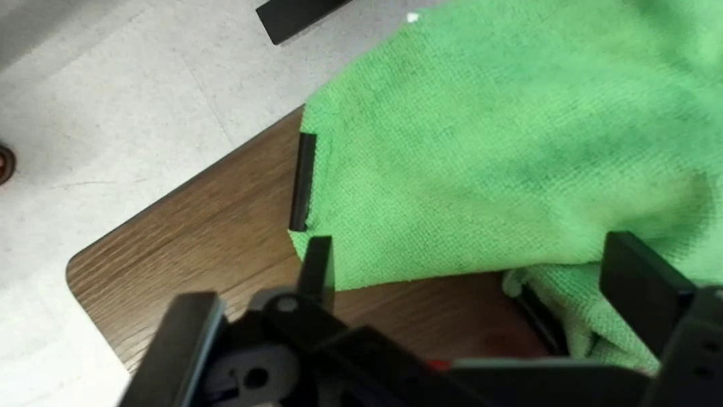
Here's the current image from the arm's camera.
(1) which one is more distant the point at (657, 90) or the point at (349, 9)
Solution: the point at (349, 9)
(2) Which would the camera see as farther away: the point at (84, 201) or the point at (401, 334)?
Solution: the point at (84, 201)
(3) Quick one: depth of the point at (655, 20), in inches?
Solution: approximately 7.4 inches
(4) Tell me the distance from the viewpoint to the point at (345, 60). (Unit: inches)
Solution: approximately 36.1 inches
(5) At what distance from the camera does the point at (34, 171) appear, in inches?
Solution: approximately 45.0 inches
